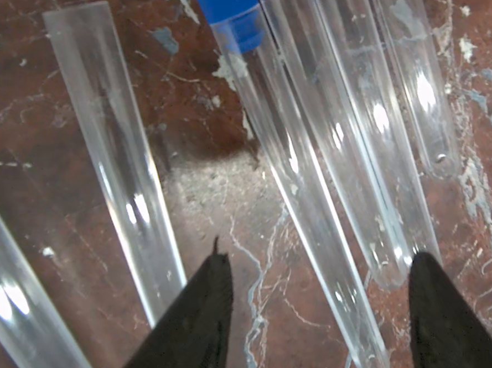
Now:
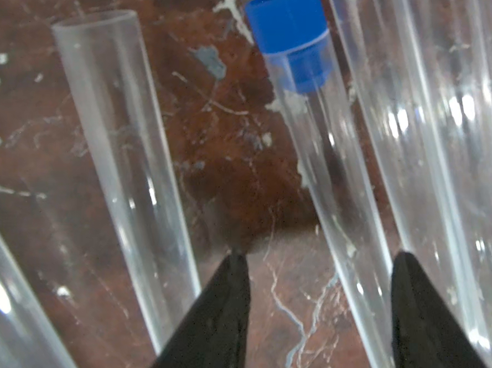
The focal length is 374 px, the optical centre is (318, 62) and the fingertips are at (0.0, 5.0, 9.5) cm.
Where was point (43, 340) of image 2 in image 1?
[34, 299]
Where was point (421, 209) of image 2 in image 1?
[345, 151]
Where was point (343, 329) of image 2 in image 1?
[294, 262]
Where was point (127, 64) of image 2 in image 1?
[103, 45]
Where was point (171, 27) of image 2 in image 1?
[132, 14]
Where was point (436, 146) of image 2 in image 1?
[349, 96]
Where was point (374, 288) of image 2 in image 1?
[316, 222]
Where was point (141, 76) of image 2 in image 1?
[114, 54]
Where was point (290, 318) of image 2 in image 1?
[248, 257]
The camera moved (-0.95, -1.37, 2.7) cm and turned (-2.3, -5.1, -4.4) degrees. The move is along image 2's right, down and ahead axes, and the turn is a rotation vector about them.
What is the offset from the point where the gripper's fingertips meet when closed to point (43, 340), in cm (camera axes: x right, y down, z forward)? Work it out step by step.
Same point in image 1: (34, 299)
Lens distortion: small
With the camera's turn undone = (34, 299) rotated by (2.3, 5.1, 4.4) degrees = (74, 246)
Shift in y = 246 - 340 = -94 px
Pixels from centre = 246 - 62 = 184 px
Depth = (focal length · move down - pixels from centre · move ahead) / shift = (374 · (-1.37) - 184 · 2.7) / (-94) = (-512.38 - 496.8) / (-94) = -1009.18 / (-94) = 10.7 cm
Right of the camera ≈ -7.9 cm
Down from the camera ≈ 7.5 cm
Offset = (right, down, depth) - fingertips = (-7.9, 7.5, 10.7) - (0.0, 5.0, 9.5) = (-7.9, 2.5, 1.2) cm
Would closing now pinch that exact spot? no
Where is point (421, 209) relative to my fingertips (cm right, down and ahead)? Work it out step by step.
Same point in image 1: (345, 151)
Lens distortion: small
With the camera's turn undone = (345, 151) rotated by (2.3, 5.1, 4.4) degrees = (372, 139)
Shift in y = 139 - 209 = -70 px
Pixels from centre = 139 - 62 = 77 px
Depth = (focal length · move down - pixels from centre · move ahead) / shift = (374 · (-1.37) - 77 · 2.7) / (-70) = (-512.38 - 207.9) / (-70) = -720.28 / (-70) = 10.3 cm
Right of the camera ≈ 2.8 cm
Down from the camera ≈ 3.8 cm
Offset = (right, down, depth) - fingertips = (2.8, 3.8, 10.3) - (0.0, 5.0, 9.5) = (2.8, -1.2, 0.8) cm
Would closing now pinch that exact spot? maybe
